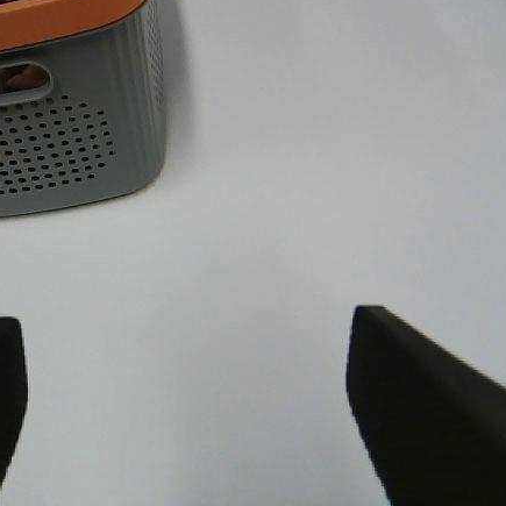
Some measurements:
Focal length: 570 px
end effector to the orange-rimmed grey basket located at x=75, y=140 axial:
0.308 m.
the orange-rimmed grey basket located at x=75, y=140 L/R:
Left.
